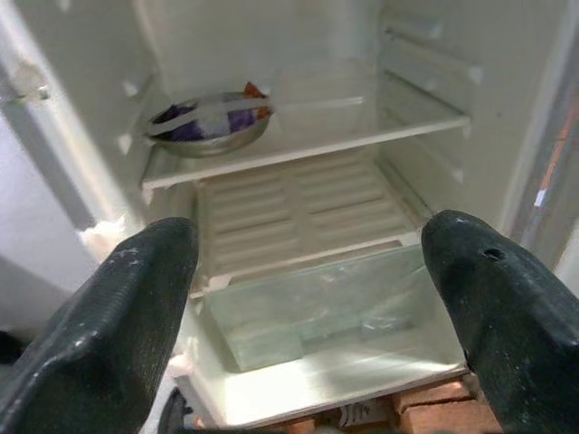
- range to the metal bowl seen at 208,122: 43.6 cm
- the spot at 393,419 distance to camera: 73.4 cm
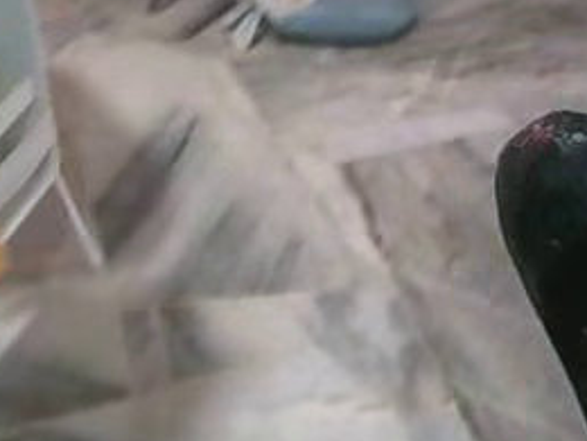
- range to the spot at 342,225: 128.4 cm
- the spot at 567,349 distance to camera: 9.7 cm
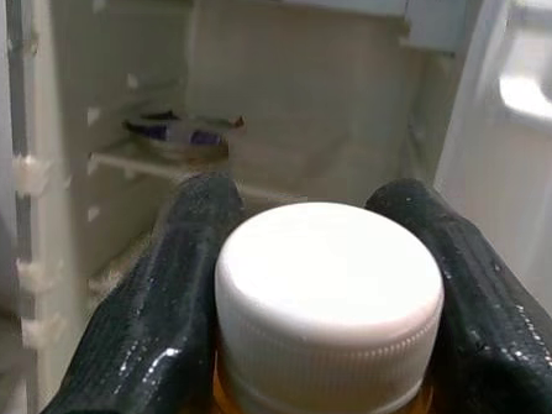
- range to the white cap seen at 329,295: 6.1 cm
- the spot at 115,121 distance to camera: 58.7 cm
